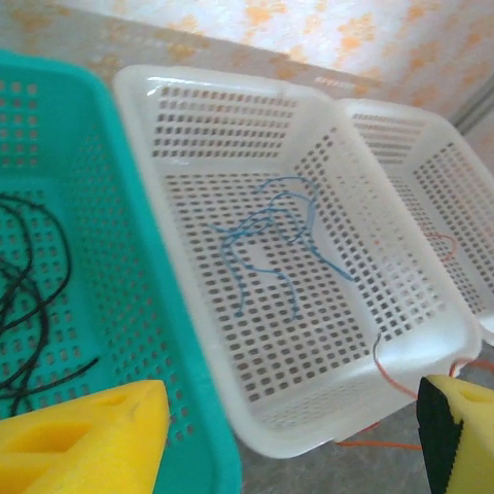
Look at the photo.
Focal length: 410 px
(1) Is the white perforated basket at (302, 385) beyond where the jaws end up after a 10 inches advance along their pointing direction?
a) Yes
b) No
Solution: b)
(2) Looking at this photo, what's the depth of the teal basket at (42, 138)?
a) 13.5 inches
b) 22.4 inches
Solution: a)
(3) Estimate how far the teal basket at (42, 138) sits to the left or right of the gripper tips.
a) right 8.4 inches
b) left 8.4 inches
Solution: b)
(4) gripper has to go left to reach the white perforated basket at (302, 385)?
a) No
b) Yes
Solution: a)
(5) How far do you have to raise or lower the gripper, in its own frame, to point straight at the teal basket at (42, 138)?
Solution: Up 0.3 inches.
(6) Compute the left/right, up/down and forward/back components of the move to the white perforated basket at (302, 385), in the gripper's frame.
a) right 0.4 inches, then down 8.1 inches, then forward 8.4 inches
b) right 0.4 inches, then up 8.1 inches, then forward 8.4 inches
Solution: a)
